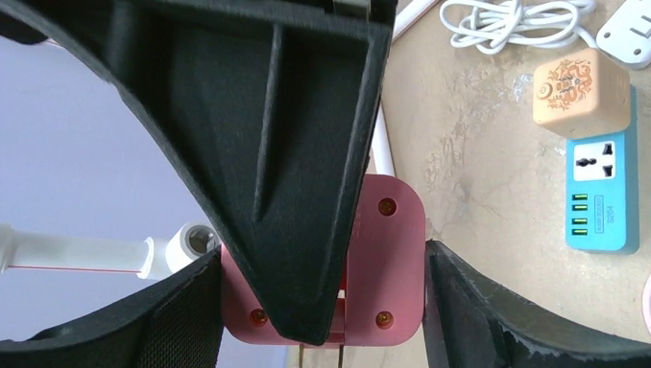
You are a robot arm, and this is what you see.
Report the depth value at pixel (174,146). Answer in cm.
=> 9.6cm.
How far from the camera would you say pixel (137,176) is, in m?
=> 0.646m.
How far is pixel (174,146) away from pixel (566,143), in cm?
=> 41.4cm.
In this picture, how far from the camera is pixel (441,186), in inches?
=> 20.5in.
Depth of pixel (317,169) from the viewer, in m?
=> 0.093m.
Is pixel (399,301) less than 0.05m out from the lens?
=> No.
